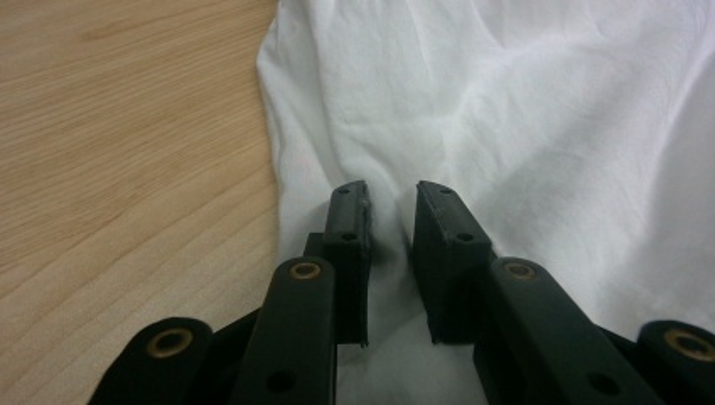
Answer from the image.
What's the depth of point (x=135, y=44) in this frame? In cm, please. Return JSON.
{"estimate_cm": 15.3}
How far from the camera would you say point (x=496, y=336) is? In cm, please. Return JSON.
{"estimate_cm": 6.6}
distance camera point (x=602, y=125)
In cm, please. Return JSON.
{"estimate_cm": 13.4}
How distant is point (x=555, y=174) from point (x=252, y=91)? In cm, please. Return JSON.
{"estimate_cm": 11.2}
